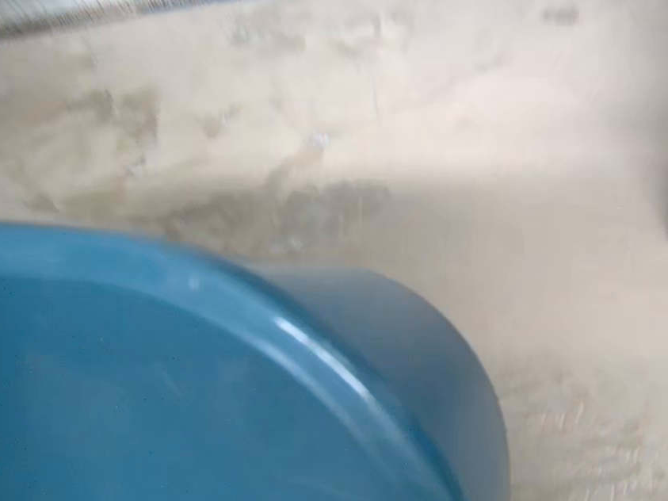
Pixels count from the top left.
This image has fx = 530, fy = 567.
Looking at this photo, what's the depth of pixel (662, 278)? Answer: about 0.205 metres
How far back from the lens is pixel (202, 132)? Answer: about 0.376 metres
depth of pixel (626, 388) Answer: about 0.188 metres
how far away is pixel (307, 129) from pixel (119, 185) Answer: about 0.118 metres
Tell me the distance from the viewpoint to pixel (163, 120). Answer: about 0.397 metres
